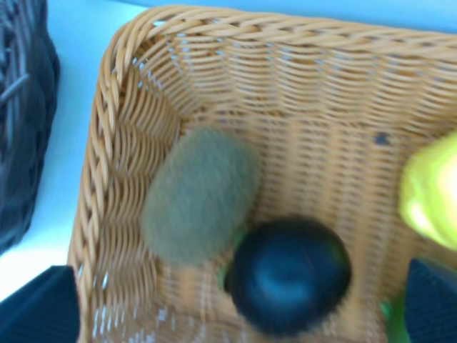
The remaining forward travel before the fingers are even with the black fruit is 7 centimeters.
